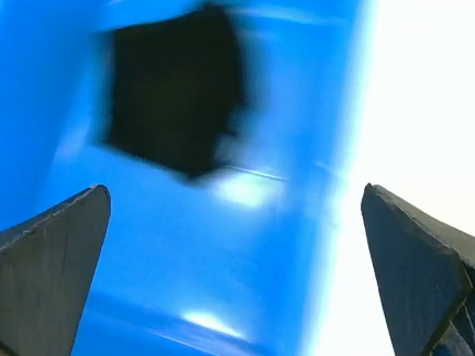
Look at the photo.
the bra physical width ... 6.0 inches
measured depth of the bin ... 14.9 inches
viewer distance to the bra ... 16.6 inches
